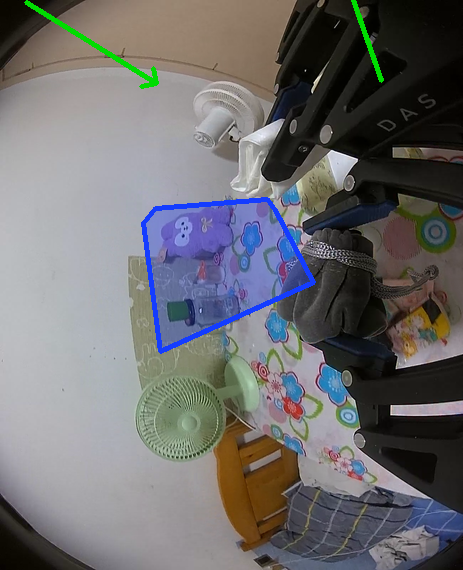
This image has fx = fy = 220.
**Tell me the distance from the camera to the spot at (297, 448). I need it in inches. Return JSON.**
{"answer_in": 15.7}

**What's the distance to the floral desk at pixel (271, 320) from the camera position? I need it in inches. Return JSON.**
{"answer_in": 18.7}

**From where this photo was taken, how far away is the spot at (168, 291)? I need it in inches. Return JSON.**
{"answer_in": 25.2}

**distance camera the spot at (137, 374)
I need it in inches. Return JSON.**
{"answer_in": 21.4}

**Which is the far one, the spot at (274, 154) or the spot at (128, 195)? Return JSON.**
{"answer": "spot at (128, 195)"}

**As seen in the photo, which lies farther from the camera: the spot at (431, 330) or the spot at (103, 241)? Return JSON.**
{"answer": "spot at (103, 241)"}

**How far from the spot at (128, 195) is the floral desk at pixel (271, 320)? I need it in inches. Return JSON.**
{"answer_in": 23.3}

